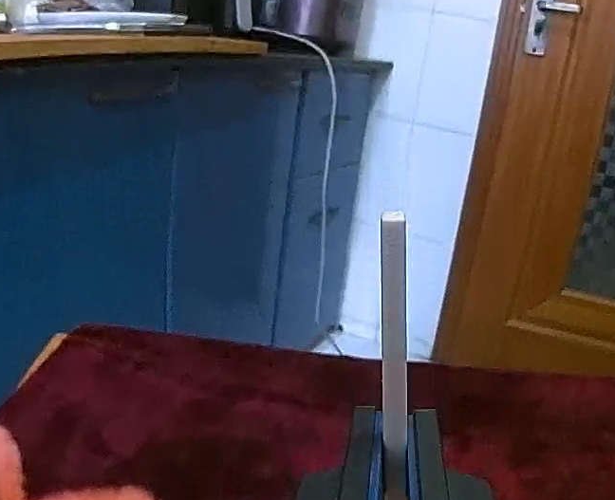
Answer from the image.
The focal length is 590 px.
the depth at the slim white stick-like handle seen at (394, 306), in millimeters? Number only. 104
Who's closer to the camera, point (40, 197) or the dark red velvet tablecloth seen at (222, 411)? dark red velvet tablecloth seen at (222, 411)
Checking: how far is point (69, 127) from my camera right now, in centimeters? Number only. 66.2
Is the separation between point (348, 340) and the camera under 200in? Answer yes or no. yes
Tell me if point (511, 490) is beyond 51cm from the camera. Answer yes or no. no
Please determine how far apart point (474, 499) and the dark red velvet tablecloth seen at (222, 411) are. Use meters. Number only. 0.295
